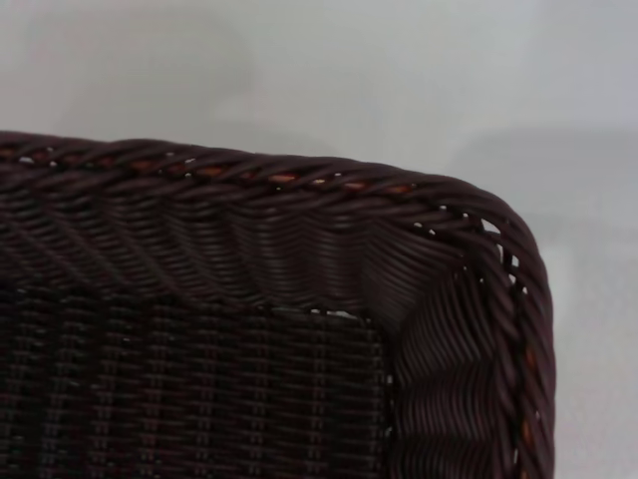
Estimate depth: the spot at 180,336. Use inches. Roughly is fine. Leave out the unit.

11

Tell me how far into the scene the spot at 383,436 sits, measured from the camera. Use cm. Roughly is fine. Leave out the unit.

27

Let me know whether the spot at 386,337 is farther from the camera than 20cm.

Yep.

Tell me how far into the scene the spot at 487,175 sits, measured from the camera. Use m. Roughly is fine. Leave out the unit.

0.31

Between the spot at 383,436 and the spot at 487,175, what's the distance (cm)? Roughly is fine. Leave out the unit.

14

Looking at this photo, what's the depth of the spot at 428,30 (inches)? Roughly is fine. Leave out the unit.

13

